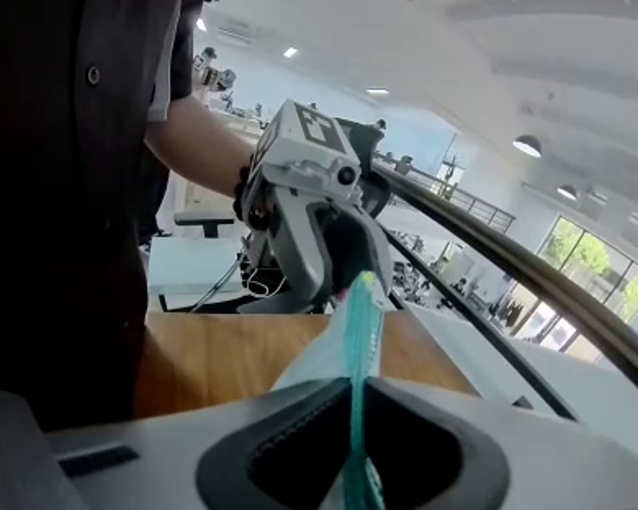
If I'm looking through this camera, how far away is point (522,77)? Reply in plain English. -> The distance between the camera and point (522,77) comes out to 297.7 cm.
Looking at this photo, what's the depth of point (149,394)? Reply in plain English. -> The estimated depth of point (149,394) from the camera is 29.2 cm.
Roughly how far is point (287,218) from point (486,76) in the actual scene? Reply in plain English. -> As the crow flies, point (287,218) to point (486,76) is 600.5 cm.
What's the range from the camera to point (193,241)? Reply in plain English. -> From where the picture was taken, point (193,241) is about 98.6 cm away.
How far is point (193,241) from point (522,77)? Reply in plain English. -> The distance from point (193,241) to point (522,77) is 562.9 cm.
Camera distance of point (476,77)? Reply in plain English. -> The camera is separated from point (476,77) by 369.1 cm.
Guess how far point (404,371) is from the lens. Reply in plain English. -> Relative to the camera, point (404,371) sits at a depth of 45.4 cm.
